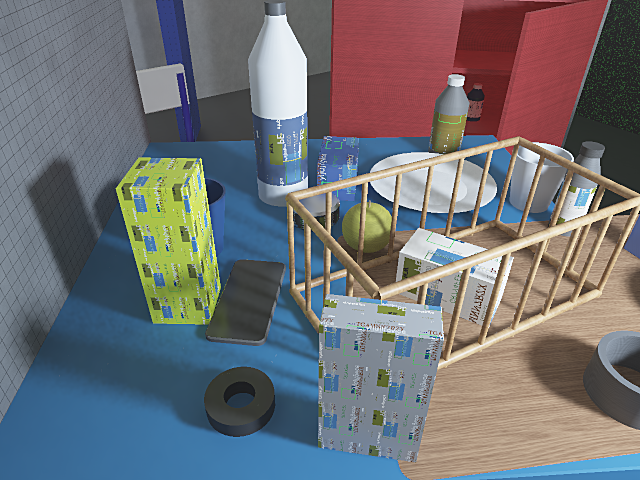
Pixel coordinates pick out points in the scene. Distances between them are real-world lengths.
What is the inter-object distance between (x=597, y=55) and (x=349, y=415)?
394.0 cm

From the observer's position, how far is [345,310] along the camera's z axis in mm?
375

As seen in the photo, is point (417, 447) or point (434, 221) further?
point (434, 221)

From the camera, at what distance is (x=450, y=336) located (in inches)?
20.08

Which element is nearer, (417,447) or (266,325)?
(417,447)

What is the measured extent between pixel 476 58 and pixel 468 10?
0.18 m

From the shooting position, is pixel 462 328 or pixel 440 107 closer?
pixel 462 328

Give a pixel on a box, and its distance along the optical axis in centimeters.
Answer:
[445,289], 59.3 centimeters

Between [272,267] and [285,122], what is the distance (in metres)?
0.23

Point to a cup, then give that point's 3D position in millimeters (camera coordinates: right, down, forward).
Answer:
(545,182), at (360, -92, 763)

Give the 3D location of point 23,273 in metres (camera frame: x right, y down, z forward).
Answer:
(-0.328, 0.037, 0.529)

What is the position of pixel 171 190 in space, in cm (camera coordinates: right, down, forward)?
(-14.9, -5.0, 48.1)

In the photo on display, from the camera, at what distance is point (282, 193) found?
0.80m

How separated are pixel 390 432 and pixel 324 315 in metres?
0.14

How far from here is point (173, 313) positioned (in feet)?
1.91

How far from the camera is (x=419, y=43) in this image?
61.19 inches

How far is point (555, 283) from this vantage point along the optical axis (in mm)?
560

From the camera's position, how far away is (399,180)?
2.014 ft

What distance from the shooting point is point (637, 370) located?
53.6 centimetres
